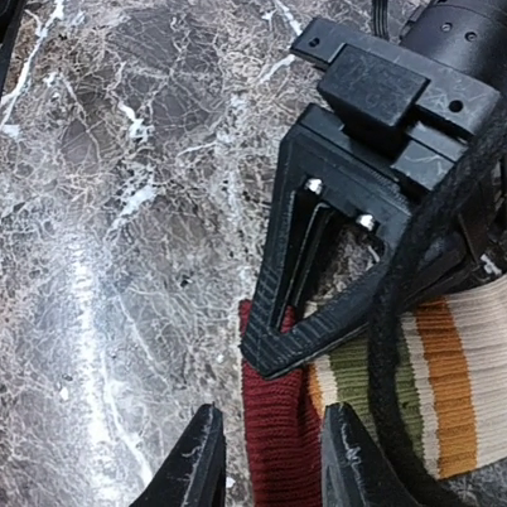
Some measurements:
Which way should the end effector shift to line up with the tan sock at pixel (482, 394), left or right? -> Right.
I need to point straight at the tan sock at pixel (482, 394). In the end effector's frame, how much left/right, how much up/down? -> Right 0.083 m, down 0.044 m.
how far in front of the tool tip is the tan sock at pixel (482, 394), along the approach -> 0.039 m.
